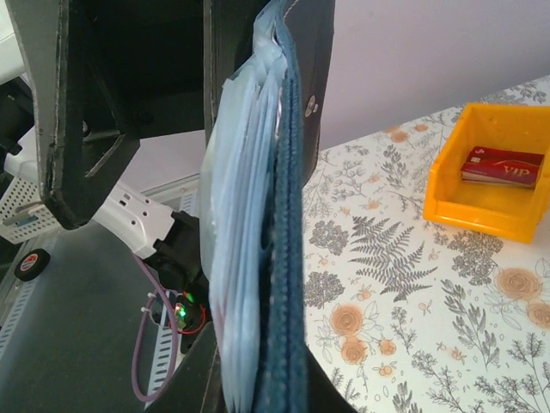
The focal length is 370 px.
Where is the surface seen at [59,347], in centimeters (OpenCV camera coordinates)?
(-36.6, 23.9, 59.5)

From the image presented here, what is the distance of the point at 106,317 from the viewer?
603 mm

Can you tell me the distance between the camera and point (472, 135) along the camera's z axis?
552mm

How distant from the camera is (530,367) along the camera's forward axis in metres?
0.377

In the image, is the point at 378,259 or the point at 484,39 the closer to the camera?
the point at 378,259

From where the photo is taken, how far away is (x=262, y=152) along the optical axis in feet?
0.233

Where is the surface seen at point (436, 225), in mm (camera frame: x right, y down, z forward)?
(220, 27, 520)

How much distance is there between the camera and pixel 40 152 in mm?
89

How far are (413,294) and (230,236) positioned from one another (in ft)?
1.485

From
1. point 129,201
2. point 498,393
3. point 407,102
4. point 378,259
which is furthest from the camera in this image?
point 407,102

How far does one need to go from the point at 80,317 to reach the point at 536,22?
906 mm

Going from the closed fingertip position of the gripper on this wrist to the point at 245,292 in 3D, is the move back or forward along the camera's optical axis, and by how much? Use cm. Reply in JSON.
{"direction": "back", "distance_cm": 3.6}

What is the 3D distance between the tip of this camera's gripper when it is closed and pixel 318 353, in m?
0.393

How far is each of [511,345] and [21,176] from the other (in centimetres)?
56.0

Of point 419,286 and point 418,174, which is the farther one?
point 418,174

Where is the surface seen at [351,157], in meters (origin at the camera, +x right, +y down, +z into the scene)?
(0.135, -0.087, 0.676)

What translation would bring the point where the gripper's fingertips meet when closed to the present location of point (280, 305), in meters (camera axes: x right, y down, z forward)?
(0.006, -0.019, -0.037)

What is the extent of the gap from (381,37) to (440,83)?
148mm

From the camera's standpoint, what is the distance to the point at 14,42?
27.0 cm

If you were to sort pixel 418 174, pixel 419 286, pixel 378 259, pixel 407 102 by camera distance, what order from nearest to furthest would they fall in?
pixel 419 286 < pixel 378 259 < pixel 418 174 < pixel 407 102

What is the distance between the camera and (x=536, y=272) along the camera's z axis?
1.434 ft

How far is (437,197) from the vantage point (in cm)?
49.9

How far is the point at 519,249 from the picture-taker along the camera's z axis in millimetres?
461

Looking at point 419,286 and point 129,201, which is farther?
point 419,286

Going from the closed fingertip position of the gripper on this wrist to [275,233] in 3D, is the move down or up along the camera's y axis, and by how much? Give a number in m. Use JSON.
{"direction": "up", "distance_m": 0.030}

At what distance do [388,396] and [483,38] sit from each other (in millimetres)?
577

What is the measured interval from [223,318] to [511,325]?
44.8cm
